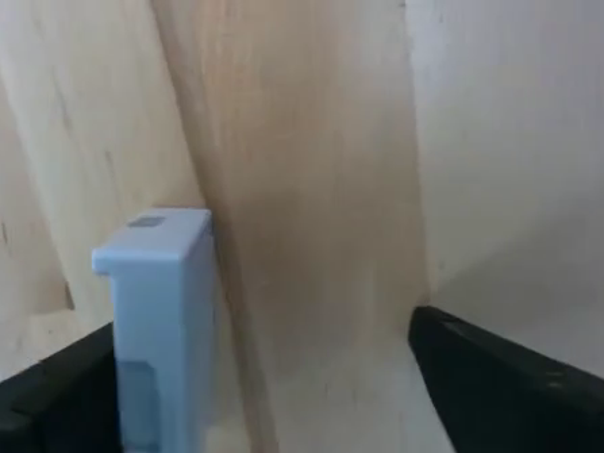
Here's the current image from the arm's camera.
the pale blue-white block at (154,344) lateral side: Left.
